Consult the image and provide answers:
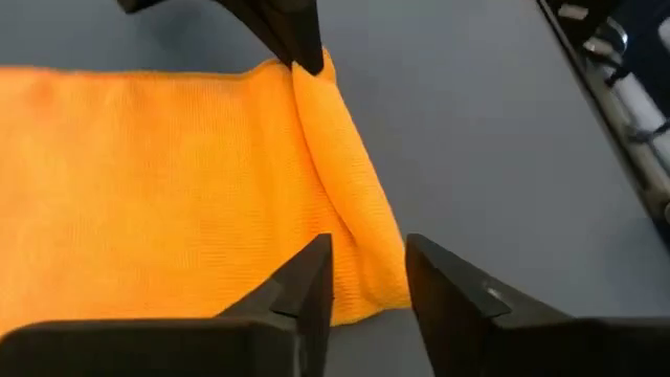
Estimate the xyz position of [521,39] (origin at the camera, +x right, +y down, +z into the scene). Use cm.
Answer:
(16.5, -13.7, 30.2)

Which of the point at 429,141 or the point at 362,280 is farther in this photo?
the point at 429,141

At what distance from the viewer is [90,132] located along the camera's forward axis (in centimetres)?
16.0

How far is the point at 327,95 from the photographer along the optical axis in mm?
178

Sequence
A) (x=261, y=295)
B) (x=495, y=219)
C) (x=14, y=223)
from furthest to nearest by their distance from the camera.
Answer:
(x=495, y=219) → (x=14, y=223) → (x=261, y=295)

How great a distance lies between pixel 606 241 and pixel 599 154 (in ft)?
0.24

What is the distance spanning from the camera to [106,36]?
0.641 ft

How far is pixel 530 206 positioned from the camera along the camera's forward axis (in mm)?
210

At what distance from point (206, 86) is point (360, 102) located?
93 millimetres

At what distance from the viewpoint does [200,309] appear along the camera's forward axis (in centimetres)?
14.2

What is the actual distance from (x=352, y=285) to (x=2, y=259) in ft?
0.47

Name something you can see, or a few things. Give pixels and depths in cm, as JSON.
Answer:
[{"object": "cloth", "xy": [157, 179], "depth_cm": 15.8}]

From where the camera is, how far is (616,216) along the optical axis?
22.2cm

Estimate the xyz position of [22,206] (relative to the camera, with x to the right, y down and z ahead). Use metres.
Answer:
(-0.138, 0.007, 0.146)

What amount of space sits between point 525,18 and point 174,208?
13.80 inches

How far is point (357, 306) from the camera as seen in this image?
0.15 metres

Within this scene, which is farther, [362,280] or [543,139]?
[543,139]

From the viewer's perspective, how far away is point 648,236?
0.22 m
